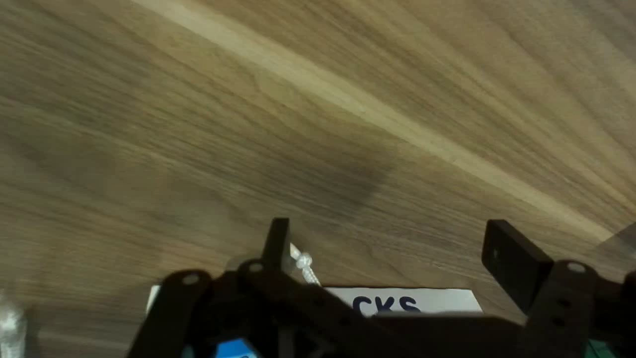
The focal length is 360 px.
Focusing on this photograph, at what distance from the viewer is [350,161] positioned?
0.639ft

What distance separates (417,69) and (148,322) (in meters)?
0.14

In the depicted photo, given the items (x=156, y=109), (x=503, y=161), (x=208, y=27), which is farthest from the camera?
(x=503, y=161)

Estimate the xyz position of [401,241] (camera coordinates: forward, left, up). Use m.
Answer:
(0.243, -0.054, -0.040)

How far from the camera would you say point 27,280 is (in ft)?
0.76

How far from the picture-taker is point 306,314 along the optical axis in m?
0.09

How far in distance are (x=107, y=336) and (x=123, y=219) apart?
0.448 feet

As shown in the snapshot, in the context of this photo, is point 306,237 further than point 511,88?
Yes

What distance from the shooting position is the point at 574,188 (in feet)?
0.74

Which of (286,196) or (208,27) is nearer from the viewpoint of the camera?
(208,27)

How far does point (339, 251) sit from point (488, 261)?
0.346ft

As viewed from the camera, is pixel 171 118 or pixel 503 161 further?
pixel 503 161

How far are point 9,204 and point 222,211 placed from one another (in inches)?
4.25

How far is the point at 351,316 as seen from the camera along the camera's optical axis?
8.7 cm

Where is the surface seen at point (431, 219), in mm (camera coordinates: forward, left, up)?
(231, -71, -24)

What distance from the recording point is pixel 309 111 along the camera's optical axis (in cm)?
17.3

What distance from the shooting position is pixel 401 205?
0.723 ft

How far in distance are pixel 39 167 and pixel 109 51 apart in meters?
0.08

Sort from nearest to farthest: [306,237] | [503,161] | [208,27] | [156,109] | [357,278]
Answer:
[208,27] < [156,109] < [503,161] < [306,237] < [357,278]

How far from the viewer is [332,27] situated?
0.489 ft

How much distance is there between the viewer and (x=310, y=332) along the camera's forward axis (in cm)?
8.4

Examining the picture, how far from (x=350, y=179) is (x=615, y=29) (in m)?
0.14

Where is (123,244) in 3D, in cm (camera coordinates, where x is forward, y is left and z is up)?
(21.9, 11.8, -3.8)
